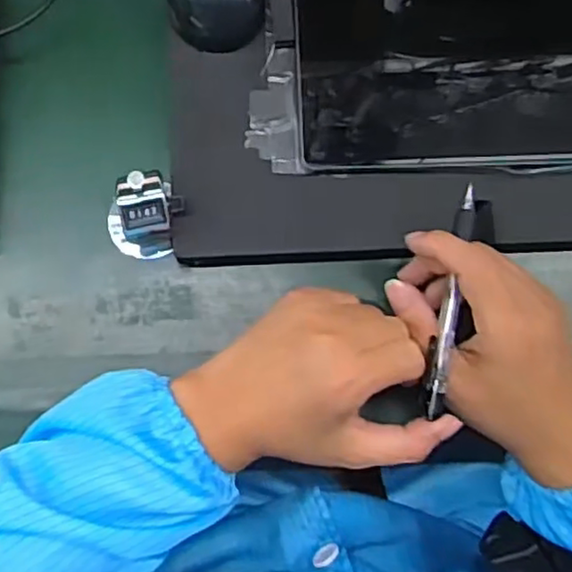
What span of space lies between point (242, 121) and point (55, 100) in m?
0.14

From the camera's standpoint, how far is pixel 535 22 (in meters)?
0.78

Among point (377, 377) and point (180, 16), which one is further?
point (180, 16)

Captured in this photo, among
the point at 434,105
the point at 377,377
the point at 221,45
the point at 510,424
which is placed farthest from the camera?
the point at 434,105

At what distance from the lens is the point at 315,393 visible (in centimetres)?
36.1

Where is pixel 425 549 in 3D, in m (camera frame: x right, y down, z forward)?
(0.097, 0.184, 0.493)

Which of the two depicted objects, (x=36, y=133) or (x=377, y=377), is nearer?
(x=377, y=377)

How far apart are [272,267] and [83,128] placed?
0.554 ft

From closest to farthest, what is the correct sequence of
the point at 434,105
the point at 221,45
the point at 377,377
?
the point at 377,377 → the point at 221,45 → the point at 434,105

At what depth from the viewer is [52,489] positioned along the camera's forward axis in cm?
36.6

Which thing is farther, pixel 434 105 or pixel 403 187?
pixel 434 105

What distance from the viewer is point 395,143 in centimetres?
95.1

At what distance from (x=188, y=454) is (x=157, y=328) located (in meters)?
0.10

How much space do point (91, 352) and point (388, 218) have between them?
0.681ft

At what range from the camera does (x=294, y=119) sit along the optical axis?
42.4 cm

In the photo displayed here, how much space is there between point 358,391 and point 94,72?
11.82 inches

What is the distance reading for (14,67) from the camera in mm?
449

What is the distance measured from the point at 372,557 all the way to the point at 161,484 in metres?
0.17

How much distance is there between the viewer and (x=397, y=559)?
0.47 meters

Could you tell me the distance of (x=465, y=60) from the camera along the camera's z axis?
85.3cm

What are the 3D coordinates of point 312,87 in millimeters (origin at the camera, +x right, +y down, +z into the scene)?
(38, -293, 952)

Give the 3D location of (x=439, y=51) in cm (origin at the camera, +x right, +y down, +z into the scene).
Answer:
(20.0, -30.9, 85.9)

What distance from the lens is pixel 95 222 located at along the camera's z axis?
1.428 feet
